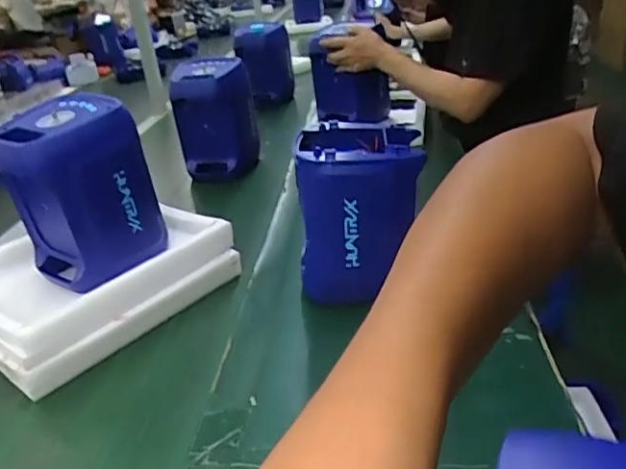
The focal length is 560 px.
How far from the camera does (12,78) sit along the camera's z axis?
8.285 ft

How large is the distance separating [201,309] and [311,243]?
241mm

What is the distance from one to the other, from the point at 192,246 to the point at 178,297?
0.082 m

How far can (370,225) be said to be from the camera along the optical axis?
2.431ft

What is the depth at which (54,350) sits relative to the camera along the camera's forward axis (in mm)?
721

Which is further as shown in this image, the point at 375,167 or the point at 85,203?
the point at 85,203

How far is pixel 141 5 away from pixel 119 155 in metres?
1.403

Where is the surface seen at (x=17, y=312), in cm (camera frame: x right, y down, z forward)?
(-43.6, 11.6, 82.5)

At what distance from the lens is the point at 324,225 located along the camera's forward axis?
74.3 centimetres

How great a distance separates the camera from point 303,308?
2.620 ft

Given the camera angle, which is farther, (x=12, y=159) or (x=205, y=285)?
(x=205, y=285)

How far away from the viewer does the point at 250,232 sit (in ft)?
3.484

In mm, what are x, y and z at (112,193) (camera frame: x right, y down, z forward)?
(-290, -59, 810)

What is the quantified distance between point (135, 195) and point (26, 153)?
6.05 inches

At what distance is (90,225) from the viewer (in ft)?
2.589

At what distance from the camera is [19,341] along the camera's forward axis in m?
0.692

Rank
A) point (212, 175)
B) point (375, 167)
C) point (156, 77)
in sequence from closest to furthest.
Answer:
point (375, 167) < point (212, 175) < point (156, 77)

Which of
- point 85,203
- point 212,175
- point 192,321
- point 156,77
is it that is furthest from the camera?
point 156,77

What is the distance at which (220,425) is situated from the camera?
2.045ft

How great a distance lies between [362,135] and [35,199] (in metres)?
0.483

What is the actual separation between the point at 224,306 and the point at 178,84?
24.23 inches

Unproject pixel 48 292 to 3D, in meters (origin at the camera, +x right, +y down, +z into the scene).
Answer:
(-0.399, 0.088, 0.844)

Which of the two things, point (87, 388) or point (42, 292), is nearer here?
point (87, 388)
